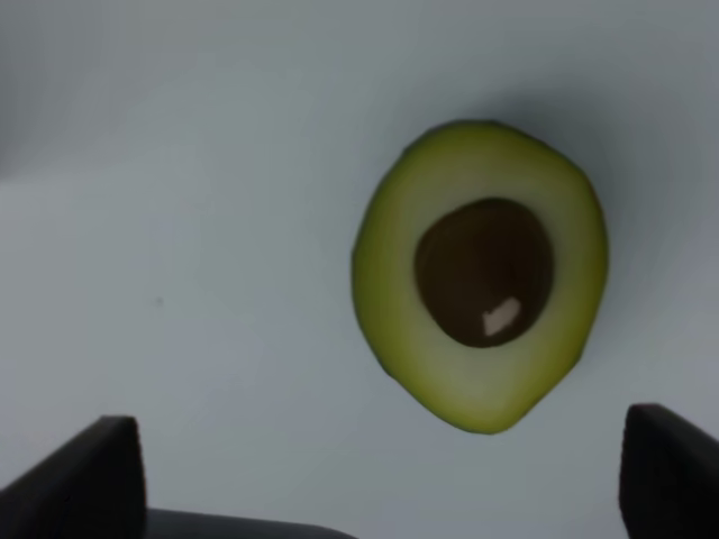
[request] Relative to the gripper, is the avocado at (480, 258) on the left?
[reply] no
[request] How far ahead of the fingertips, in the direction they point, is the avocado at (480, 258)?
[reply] ~2.4 in
